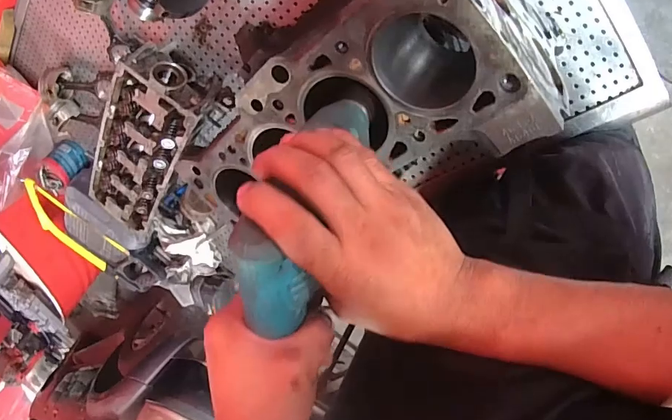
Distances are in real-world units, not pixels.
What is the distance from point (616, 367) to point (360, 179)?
7.42 inches

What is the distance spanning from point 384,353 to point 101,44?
2.459 ft

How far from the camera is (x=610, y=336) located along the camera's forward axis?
0.22m

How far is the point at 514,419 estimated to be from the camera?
0.684ft

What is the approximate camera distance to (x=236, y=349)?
0.824 ft

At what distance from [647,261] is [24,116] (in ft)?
3.70

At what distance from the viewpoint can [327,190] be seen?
0.23m

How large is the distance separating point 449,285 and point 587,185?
27.6 cm

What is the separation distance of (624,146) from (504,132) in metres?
0.31

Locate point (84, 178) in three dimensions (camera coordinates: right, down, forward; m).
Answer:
(-0.569, -0.080, 0.912)

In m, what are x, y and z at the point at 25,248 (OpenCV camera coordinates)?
(-0.809, 0.080, 0.973)

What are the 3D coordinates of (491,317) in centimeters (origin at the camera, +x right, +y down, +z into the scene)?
(9.0, 6.2, 24.7)

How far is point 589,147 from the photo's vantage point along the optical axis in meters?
0.48

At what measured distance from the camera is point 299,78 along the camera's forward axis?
1.115 ft

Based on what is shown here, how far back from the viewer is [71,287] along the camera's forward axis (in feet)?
3.61

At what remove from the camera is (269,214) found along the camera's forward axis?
8.76 inches

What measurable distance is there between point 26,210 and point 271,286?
3.357 ft

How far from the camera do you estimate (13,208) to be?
0.93m
